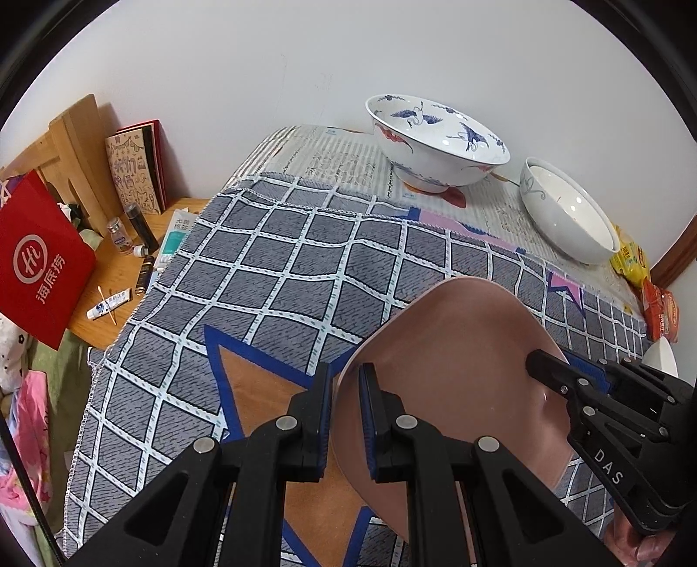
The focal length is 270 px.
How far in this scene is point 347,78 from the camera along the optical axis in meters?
0.288

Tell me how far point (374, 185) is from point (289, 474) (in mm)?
289

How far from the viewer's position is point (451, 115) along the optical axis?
0.290 metres

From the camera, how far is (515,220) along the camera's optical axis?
29.8 centimetres

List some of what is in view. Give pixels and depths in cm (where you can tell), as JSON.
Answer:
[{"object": "blue crane bowl", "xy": [436, 144]}, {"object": "pink square plate", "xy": [458, 371], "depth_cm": 14.4}, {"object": "red bag", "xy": [39, 262]}, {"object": "checked cloth", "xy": [305, 271], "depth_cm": 20.0}]

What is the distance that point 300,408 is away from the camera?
0.295 feet

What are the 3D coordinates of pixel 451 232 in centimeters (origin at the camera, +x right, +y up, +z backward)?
(10.3, 6.8, -23.5)

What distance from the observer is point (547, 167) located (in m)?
0.307

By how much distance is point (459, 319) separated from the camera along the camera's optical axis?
0.152m

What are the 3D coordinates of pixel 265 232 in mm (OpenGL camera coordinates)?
(-69, 62, -222)

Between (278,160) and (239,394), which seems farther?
(278,160)

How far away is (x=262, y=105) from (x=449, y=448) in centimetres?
48.2

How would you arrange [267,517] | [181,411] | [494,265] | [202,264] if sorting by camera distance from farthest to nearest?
1. [494,265]
2. [202,264]
3. [181,411]
4. [267,517]

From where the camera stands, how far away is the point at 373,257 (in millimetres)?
206

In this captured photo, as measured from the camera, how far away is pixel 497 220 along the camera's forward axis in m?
0.287

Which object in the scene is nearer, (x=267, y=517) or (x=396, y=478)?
(x=267, y=517)

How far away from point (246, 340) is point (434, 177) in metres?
0.235

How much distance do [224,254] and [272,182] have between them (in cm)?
10.7
